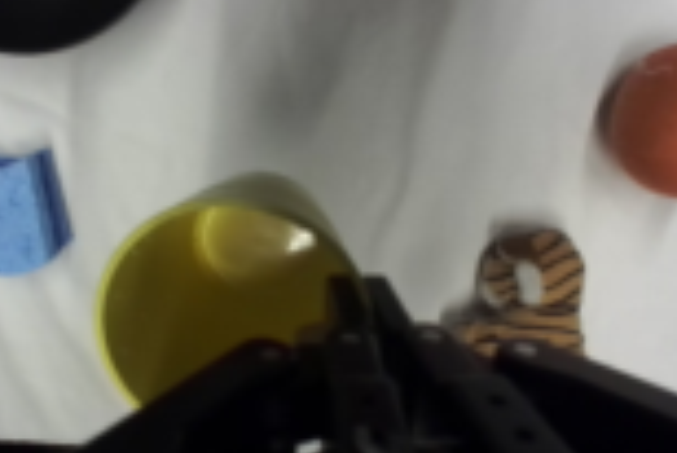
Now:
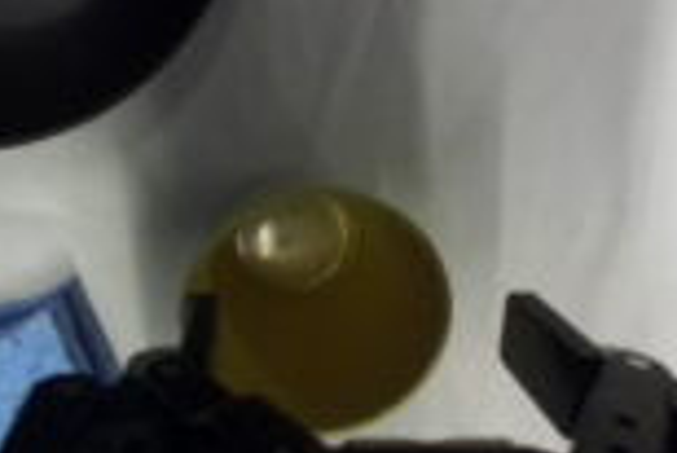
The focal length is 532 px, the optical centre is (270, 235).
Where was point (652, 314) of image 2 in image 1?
[417, 257]
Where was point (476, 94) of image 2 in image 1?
[321, 87]
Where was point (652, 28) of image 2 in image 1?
[438, 69]
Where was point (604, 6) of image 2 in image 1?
[409, 49]
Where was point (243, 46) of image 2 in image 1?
[179, 25]
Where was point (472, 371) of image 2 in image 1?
hidden
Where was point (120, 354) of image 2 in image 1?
[69, 204]
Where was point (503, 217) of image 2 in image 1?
[327, 170]
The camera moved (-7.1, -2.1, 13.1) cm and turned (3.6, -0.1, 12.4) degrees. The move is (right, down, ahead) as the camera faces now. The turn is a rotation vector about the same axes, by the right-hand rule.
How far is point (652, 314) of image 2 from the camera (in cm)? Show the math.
In image 1: (417, 257)
Lens distortion: small
Without the rotation = (417, 257) rotated by (-3.6, 0.1, -12.4) degrees = (423, 258)
Shift in x = 423 - 652 = -229 px
Pixels from centre = 423 - 270 = 153 px
Depth = (focal length × move right - pixels from centre × move ahead) / shift = (532 × (-7.1) - 153 × 13.1) / (-229) = (-3777.2 - 2004.3) / (-229) = -5781.5 / (-229) = 25.2 cm
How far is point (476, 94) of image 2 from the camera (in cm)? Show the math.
In image 1: (321, 87)
Lens distortion: small
Without the rotation = (321, 87) rotated by (-3.6, 0.1, -12.4) degrees = (292, 115)
Shift in x = 292 - 476 = -184 px
Pixels from centre = 292 - 270 = 22 px
Depth = (focal length × move right - pixels from centre × move ahead) / shift = (532 × (-7.1) - 22 × 13.1) / (-184) = (-3777.2 - 288.2) / (-184) = -4065.4 / (-184) = 22.1 cm
